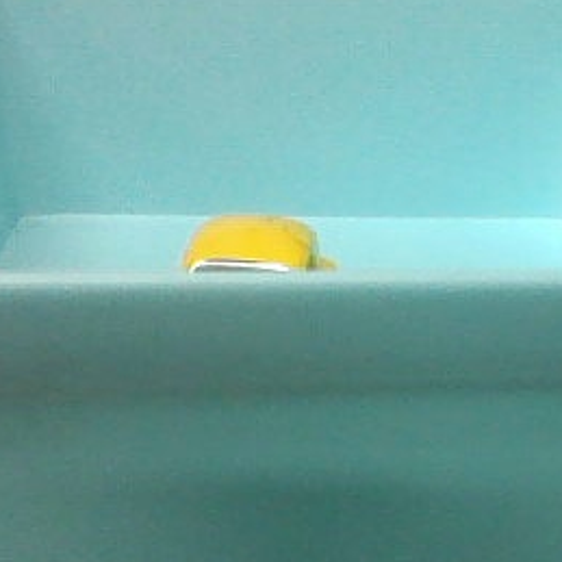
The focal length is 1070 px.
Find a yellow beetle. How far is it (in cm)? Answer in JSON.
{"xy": [228, 241], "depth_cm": 28.9}
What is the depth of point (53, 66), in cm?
37.7
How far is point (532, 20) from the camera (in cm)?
39.1
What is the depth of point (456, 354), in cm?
12.1
